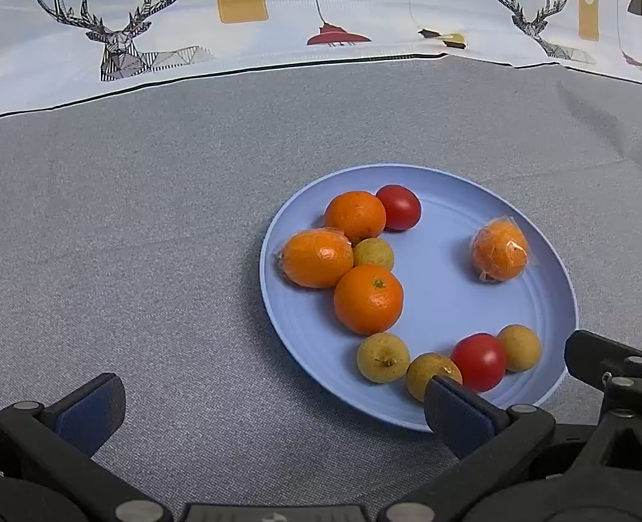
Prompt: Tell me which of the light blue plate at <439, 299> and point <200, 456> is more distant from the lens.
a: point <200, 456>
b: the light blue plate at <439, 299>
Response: b

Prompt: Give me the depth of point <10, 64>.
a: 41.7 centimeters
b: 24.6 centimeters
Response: a

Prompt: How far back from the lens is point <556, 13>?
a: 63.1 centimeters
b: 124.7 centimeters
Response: a

